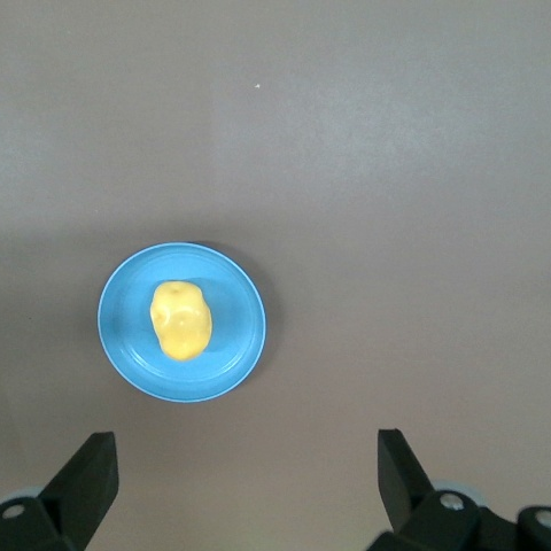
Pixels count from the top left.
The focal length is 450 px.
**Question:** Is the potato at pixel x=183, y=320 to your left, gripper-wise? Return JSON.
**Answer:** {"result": true}

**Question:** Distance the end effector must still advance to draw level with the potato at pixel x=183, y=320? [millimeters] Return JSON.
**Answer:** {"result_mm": 328}

